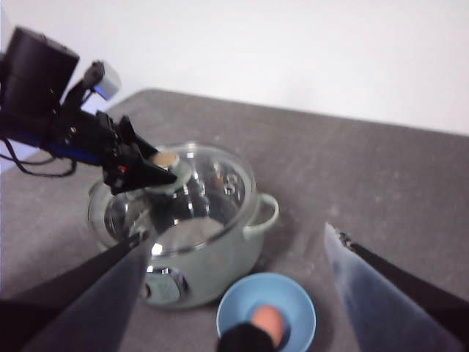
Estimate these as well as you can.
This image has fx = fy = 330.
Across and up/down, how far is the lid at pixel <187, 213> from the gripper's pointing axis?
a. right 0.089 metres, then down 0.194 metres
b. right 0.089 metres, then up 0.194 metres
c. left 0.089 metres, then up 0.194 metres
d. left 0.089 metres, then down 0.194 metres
d
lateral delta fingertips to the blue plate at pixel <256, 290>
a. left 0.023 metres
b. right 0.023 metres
b
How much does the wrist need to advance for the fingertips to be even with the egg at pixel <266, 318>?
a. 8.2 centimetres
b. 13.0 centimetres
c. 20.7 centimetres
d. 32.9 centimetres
c
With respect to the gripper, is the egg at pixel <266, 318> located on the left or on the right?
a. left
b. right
b
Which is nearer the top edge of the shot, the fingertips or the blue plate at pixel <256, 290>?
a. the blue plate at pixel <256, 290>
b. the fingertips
b
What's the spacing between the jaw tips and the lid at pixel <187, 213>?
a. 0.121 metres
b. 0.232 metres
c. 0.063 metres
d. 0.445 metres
d
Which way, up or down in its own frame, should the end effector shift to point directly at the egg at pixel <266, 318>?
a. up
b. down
b
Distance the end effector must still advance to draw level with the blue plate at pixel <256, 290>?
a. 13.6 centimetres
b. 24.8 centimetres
b
